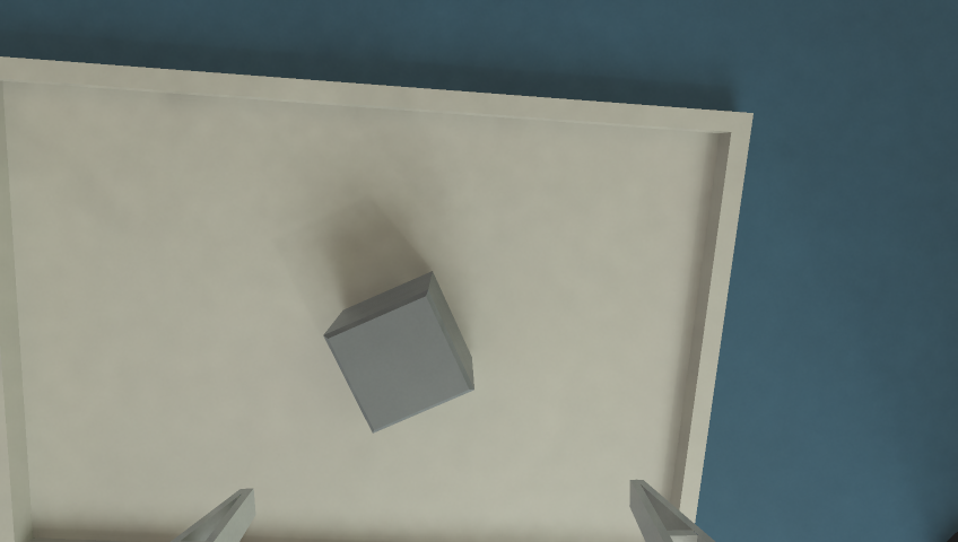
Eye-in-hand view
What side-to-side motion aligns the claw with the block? Looks like 0.016 m left.
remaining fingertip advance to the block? 0.048 m in the pointing direction.
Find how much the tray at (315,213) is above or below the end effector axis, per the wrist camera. That's 0.070 m up, gripper frame.
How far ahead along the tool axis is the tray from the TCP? I'd say 0.085 m.
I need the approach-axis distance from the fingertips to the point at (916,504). Approximately 0.098 m.
